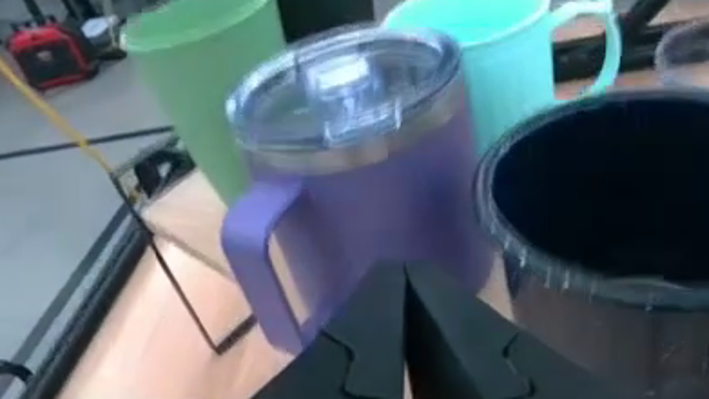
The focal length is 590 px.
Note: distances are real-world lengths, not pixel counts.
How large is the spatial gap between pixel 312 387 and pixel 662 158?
18.9 centimetres

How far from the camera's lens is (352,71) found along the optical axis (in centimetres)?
24.9

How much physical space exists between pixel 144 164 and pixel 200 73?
483 millimetres

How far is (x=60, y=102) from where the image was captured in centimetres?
387.1

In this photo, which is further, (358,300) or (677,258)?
(677,258)

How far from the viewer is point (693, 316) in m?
0.138

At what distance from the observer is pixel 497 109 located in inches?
11.57

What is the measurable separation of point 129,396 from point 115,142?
2.922 meters

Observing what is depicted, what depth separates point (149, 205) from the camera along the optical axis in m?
0.410

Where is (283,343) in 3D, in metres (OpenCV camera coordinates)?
(-0.029, 0.058, 0.238)

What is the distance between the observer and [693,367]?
0.150 meters

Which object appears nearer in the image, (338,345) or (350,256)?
(338,345)

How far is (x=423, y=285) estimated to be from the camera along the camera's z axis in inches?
3.58

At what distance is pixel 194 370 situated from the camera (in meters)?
0.482

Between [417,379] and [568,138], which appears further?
[568,138]

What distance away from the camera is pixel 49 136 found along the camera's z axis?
3.426 meters

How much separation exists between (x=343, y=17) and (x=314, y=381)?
1.063 ft

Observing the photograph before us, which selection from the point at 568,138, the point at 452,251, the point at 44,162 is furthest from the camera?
the point at 44,162

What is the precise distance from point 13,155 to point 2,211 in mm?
631

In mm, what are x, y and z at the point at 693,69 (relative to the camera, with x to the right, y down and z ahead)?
(148, -57, 256)

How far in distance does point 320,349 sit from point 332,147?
0.459 feet

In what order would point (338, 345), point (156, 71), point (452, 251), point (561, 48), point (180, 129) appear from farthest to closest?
point (561, 48)
point (180, 129)
point (156, 71)
point (452, 251)
point (338, 345)

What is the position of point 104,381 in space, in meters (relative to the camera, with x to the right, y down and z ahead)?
(-0.213, 0.155, 0.498)
